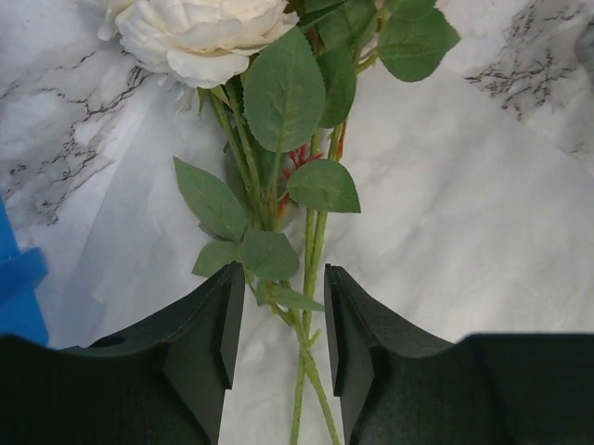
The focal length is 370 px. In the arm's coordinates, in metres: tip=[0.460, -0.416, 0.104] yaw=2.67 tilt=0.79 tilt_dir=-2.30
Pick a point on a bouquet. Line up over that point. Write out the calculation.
Bouquet: at (275, 65)
Spot straight below the gripper: (271, 259)
Error right in the image: about -0.002 m
Error up in the image: about 0.083 m
Image right, in the arm's axes = (cos(yaw), sin(yaw)) = (cos(2.67), sin(2.67)) = (-0.891, 0.454)
Image up, in the arm's axes = (-sin(yaw), cos(yaw)) = (-0.454, -0.891)
Move = error right * image right + error up * image up = -0.002 * (-0.891, 0.454) + 0.083 * (-0.454, -0.891) = (-0.036, -0.075) m
Target = tip + move = (0.460, -0.416) + (-0.036, -0.075) = (0.424, -0.491) m
Length of the move = sqrt((-0.036)^2 + (-0.075)^2) = 0.083 m
Lined up before the move (within 0.02 m)? 0.083 >= 0.02, so no
